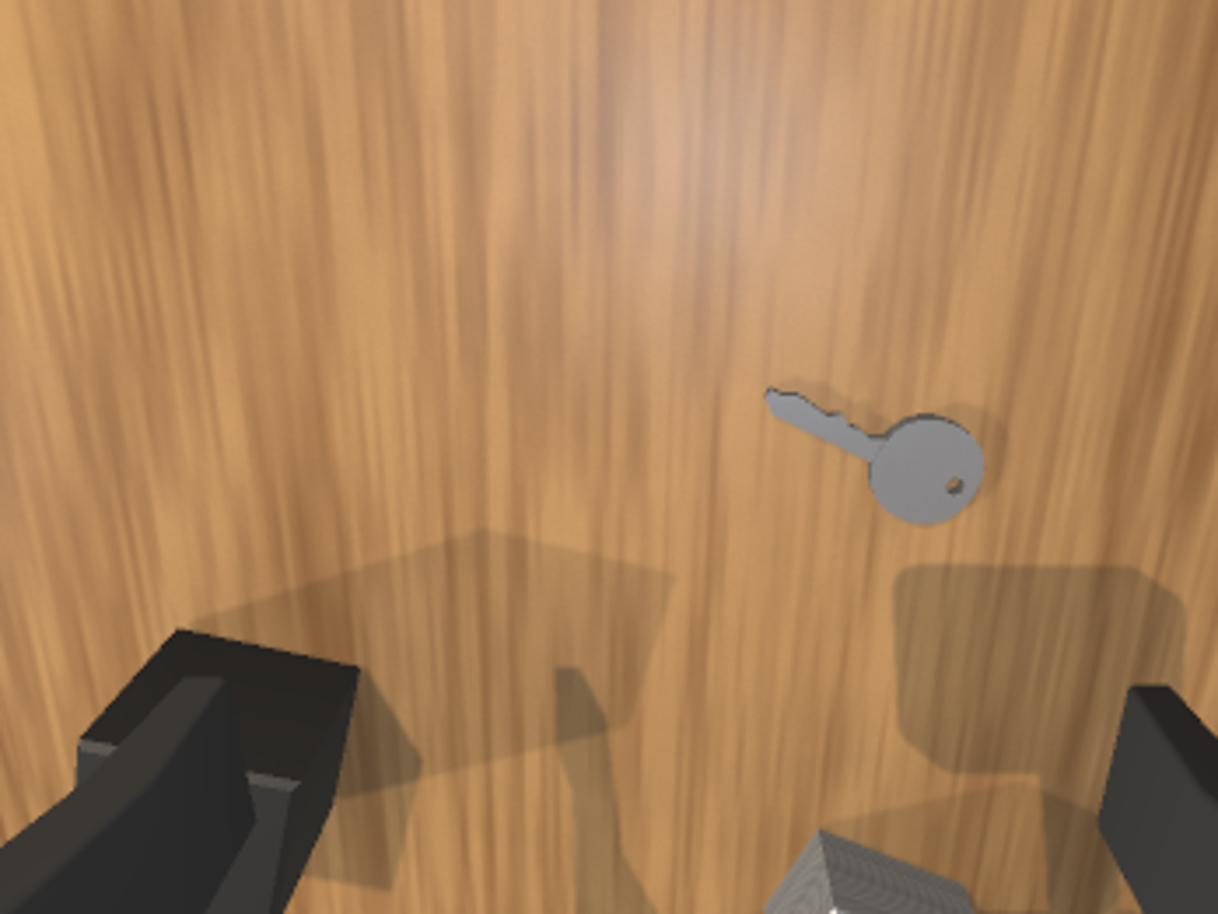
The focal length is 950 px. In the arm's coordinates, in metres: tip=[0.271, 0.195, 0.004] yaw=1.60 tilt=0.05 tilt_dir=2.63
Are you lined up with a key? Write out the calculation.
Key: at (901, 457)
Going straight down, the gripper lands at: (674, 461)
Gap right in the picture ≈ 0.049 m
Gap up in the picture ≈ 0.003 m
Picture right, in the arm's axes = (cos(yaw), sin(yaw)) = (cos(1.60), sin(1.60)) = (-0.029, 1.000)
Picture up, in the arm's axes = (-sin(yaw), cos(yaw)) = (-1.000, -0.029)
Move = gap right × picture right + gap up × picture up = 0.049 × (-0.029, 1.000) + 0.003 × (-1.000, -0.029) = (-0.004, 0.049) m
Target = tip + move = (0.271, 0.195) + (-0.004, 0.049) = (0.267, 0.244) m
Distance to move = √((-0.004)² + 0.049²) = 0.049 m
Lined up (within 0.02 m)? 0.049 ≥ 0.02, so no
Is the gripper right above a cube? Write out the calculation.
Cube: at (278, 751)
Going straight down, the gripper lands at: (674, 461)
Gap right in the picture ≈ -0.080 m
Gap up in the picture ≈ -0.051 m
Picture right, in the arm's axes = (cos(yaw), sin(yaw)) = (cos(1.60), sin(1.60)) = (-0.029, 1.000)
Picture up, in the arm's axes = (-sin(yaw), cos(yaw)) = (-1.000, -0.029)
Move = gap right × picture right + gap up × picture up = -0.080 × (-0.029, 1.000) + (-0.051) × (-1.000, -0.029) = (0.053, -0.079) m
Target = tip + move = (0.271, 0.195) + (0.053, -0.079) = (0.324, 0.116) m
Distance to move = √(0.053² + (-0.079)²) = 0.095 m
Lined up (within 0.02 m)? 0.095 ≥ 0.02, so no
